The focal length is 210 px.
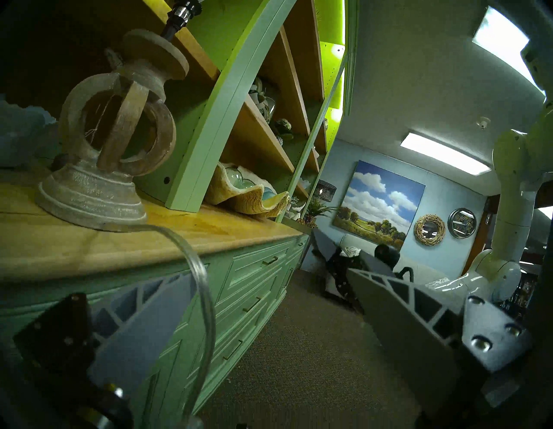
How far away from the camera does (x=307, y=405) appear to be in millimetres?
935

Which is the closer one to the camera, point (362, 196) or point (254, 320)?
point (254, 320)

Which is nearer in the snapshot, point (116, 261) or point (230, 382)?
point (116, 261)

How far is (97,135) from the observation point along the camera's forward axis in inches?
13.34

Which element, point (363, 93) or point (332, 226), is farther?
point (332, 226)

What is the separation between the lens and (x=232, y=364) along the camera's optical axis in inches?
38.22

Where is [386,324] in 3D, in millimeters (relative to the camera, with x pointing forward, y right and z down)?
(74, 42, 42)

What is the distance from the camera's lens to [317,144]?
1975 millimetres

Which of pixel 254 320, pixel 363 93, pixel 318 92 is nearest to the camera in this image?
pixel 254 320

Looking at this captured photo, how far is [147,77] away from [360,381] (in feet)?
5.902

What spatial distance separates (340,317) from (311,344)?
0.877 m

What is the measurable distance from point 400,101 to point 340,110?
87.0 cm

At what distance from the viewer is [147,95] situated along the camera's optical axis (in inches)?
8.25

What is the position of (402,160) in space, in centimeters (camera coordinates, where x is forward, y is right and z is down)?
(363.0, 232.1, -99.9)

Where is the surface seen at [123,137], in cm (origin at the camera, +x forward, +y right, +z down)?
(19.0, -15.4, -7.9)

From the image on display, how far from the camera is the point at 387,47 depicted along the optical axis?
5.308 feet

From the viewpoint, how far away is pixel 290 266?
1.712 meters

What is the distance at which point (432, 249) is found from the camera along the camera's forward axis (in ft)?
11.293

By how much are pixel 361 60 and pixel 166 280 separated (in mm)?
2614

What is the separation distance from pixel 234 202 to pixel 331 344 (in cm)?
149.0

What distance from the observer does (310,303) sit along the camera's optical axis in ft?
7.653

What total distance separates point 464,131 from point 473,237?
223.2 cm

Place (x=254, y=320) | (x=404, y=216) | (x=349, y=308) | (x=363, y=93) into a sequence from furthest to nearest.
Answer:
1. (x=404, y=216)
2. (x=349, y=308)
3. (x=363, y=93)
4. (x=254, y=320)
